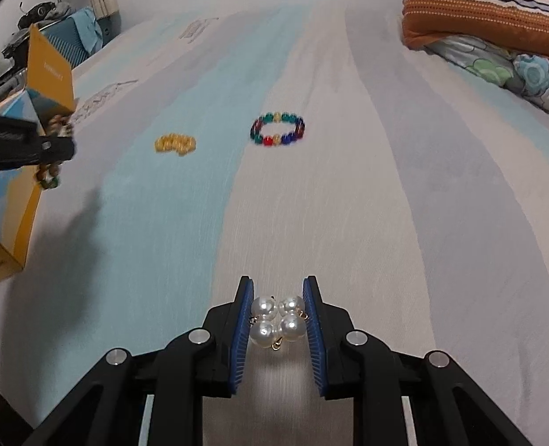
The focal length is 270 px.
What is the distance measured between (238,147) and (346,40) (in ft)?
1.96

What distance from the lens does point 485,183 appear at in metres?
0.23

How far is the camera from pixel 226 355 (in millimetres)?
71

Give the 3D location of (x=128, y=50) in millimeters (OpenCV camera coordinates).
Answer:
(-517, -599, 714)

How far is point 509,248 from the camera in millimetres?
174

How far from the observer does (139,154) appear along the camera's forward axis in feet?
0.92

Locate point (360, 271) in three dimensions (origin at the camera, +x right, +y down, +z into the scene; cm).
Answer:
(5.8, 3.3, 17.7)

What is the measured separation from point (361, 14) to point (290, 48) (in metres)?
0.55

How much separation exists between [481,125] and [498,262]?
0.28 meters

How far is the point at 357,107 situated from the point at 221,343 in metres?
0.34

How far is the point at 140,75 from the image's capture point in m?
0.52

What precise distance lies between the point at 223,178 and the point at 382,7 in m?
1.15

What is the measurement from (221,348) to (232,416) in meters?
0.09

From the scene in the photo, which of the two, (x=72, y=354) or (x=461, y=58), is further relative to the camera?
(x=461, y=58)

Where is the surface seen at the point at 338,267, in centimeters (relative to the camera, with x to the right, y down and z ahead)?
(4.3, 3.0, 18.0)

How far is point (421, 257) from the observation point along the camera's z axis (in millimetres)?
179

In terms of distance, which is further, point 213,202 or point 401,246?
point 213,202

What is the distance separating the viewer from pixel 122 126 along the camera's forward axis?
0.34 meters

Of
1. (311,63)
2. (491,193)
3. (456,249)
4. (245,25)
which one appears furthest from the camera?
(245,25)

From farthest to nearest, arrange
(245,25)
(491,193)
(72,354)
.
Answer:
(245,25) > (491,193) > (72,354)

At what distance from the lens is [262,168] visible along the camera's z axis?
24.9 centimetres

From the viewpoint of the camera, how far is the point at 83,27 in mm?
728

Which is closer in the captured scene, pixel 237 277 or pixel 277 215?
pixel 237 277
